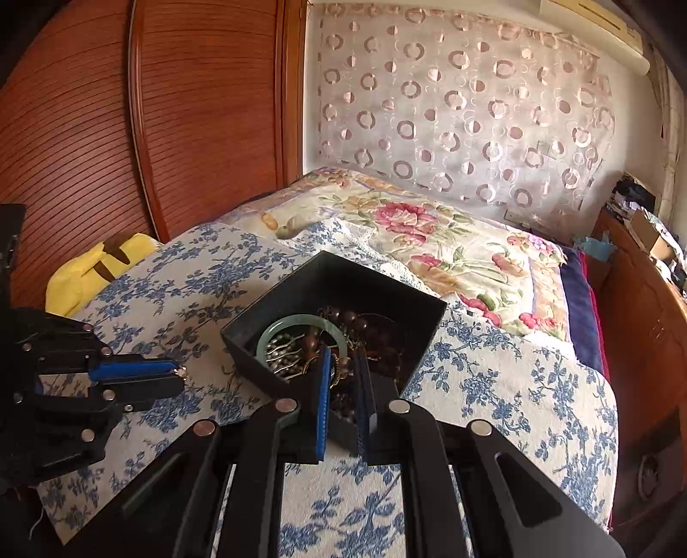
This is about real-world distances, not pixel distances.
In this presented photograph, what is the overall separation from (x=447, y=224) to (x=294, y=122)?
1591mm

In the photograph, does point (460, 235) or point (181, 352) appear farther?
point (460, 235)

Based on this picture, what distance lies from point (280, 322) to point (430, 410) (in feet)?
0.481

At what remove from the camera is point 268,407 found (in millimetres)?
76

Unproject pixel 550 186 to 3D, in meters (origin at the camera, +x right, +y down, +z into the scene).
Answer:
(1.471, -0.729, 1.323)

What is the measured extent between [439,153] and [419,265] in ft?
4.357

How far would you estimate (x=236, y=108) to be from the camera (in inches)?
32.63

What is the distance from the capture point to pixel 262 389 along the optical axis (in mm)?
196

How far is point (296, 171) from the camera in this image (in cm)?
214.4

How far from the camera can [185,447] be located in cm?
5.6

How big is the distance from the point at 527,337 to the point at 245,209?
3.274 ft

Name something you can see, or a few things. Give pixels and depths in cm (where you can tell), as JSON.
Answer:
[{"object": "yellow plush", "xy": [86, 274]}, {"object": "wooden wardrobe", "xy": [150, 107], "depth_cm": 51.2}]

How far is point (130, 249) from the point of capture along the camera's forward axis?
1.589 ft

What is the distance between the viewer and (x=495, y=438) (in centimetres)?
6.0

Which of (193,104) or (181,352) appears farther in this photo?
(193,104)

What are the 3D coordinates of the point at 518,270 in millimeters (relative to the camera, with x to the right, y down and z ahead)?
(663, -74, 831)

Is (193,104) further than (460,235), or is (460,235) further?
(460,235)

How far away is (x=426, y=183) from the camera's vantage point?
1833 mm
